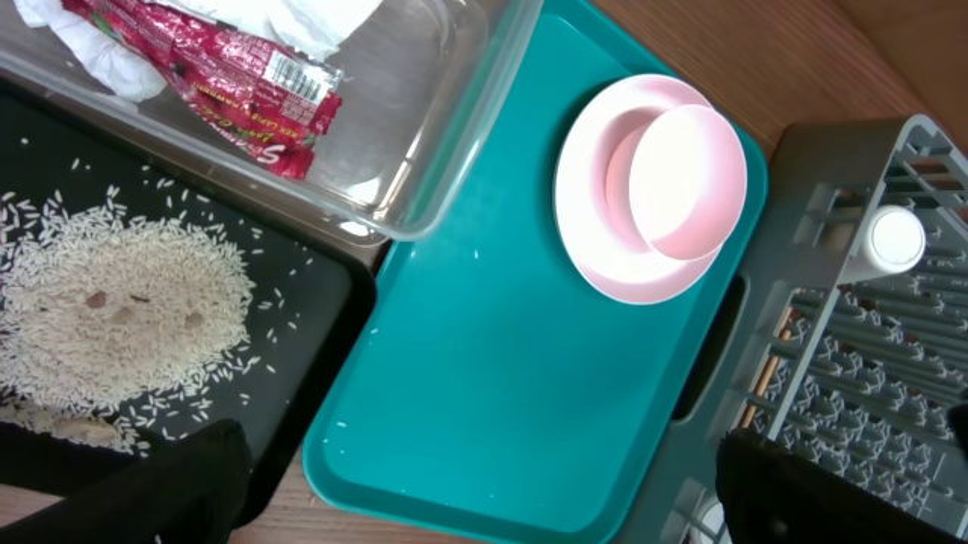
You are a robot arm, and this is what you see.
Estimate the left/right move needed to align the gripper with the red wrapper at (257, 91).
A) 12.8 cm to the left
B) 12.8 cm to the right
A)
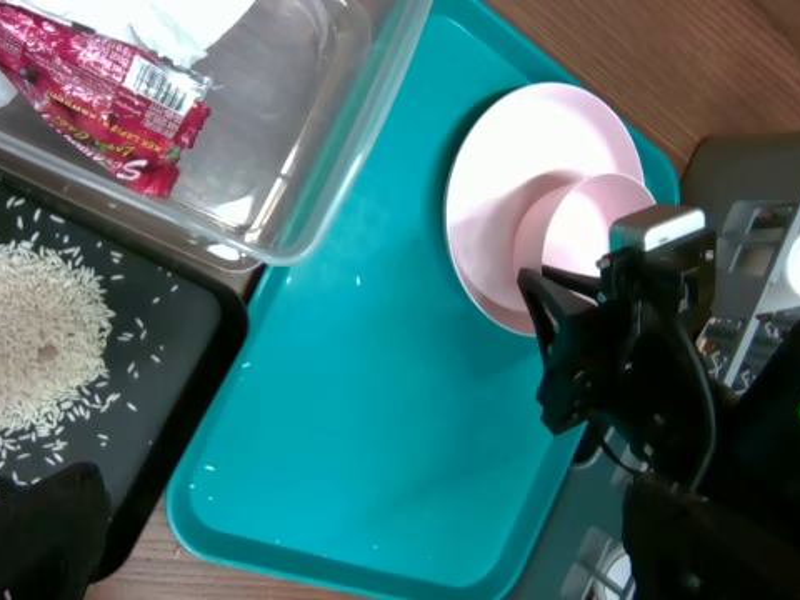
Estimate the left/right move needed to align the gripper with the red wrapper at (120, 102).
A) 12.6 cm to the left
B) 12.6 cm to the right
A)
